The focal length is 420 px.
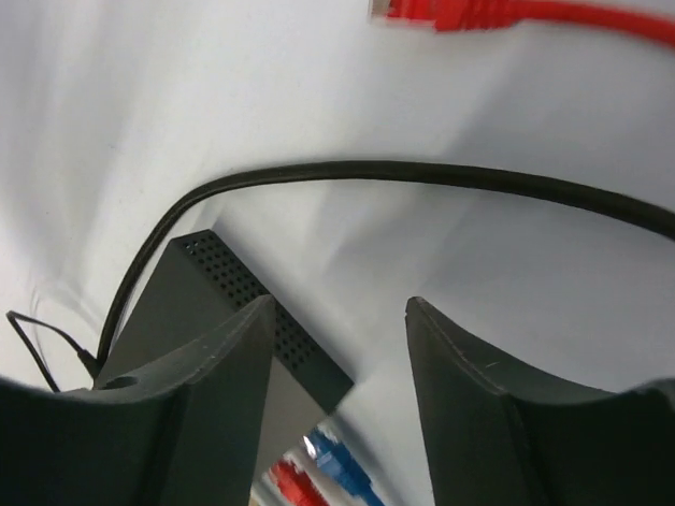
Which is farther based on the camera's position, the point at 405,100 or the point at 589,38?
the point at 405,100

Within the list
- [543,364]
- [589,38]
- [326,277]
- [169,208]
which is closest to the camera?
[589,38]

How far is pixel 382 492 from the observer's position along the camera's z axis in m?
0.18

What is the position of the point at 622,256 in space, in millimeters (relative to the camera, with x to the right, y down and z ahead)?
(81, 1, 117)

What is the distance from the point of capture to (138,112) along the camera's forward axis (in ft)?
0.65

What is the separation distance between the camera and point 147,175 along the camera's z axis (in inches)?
8.08

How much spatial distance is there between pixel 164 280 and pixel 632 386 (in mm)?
178

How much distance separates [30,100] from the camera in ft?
0.79

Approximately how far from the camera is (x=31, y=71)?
234 millimetres

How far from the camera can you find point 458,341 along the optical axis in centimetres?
9.8

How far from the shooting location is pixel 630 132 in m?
0.11

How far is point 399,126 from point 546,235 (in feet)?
0.19

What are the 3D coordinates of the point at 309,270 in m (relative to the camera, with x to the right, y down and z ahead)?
(-0.012, 0.007, 0.172)

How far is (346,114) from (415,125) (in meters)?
0.03

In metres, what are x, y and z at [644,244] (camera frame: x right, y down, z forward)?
(0.085, -0.002, 0.114)

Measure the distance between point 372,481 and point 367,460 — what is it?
0.034ft

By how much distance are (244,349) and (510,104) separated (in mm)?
102

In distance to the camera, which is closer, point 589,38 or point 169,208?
point 589,38

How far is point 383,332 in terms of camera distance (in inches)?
6.37

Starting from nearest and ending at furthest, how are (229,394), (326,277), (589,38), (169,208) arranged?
(229,394)
(589,38)
(326,277)
(169,208)

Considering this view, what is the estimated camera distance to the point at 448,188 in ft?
0.45
